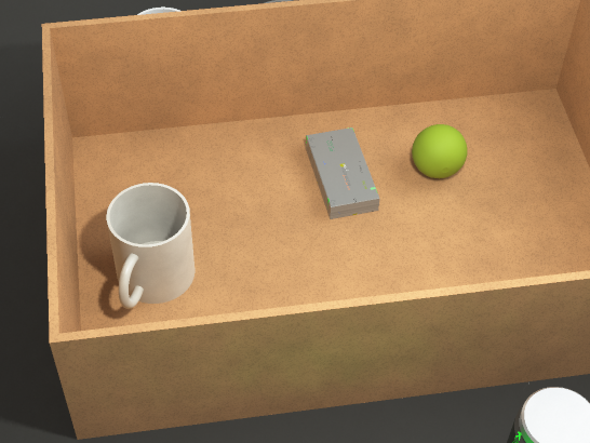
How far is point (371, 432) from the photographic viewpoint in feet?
3.507

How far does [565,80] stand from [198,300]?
0.518m

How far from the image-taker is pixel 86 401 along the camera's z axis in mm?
1008

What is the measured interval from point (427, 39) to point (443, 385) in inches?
16.02

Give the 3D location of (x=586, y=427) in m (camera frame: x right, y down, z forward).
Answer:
(0.238, 0.168, 0.912)

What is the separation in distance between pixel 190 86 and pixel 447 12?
299 mm

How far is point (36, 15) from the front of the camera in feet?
4.711

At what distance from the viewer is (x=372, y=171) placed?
4.180ft

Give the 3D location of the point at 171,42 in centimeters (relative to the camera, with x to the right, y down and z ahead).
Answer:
(-13.4, -19.4, 121.0)

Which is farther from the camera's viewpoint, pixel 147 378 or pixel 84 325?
pixel 84 325

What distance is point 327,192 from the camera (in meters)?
1.223

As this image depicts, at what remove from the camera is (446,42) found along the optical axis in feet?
4.182

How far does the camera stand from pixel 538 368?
42.93 inches

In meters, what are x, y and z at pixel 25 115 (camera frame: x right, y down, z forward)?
(-0.320, -0.126, 1.325)

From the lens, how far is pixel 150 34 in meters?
1.197

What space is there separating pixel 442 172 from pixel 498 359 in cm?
25.6

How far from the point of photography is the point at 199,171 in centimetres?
127.0

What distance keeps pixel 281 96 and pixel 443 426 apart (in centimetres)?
44.0

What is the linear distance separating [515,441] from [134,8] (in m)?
0.795
